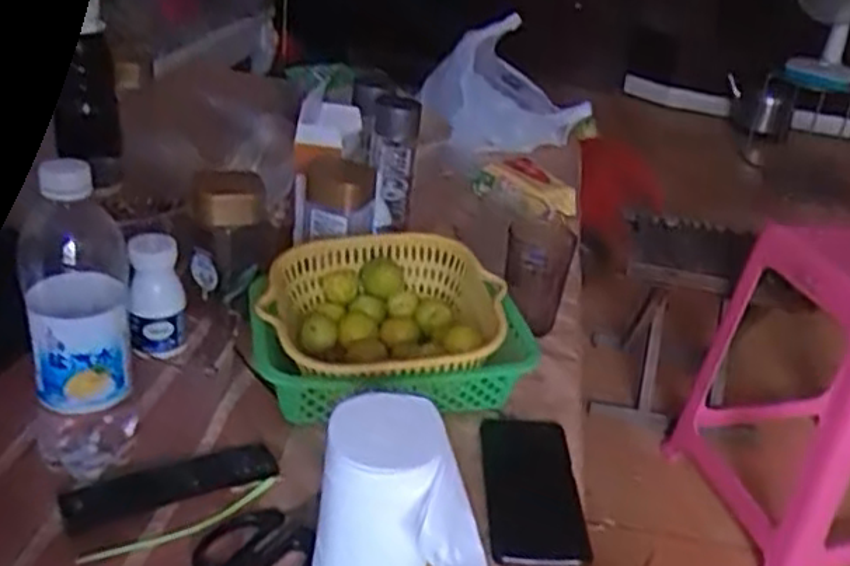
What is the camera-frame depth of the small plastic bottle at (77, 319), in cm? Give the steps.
Opposite edges: (61, 157), (95, 477)
True size across the line of sight: about 23.0 cm
Size in the image = sqrt((95 - 61)^2 + (477 - 157)^2) = 322 px
Focal length: about 830 px
Distance from the camera = focal length * true size / size in the image = 830 * 23.0 / 322 = 59.3 cm
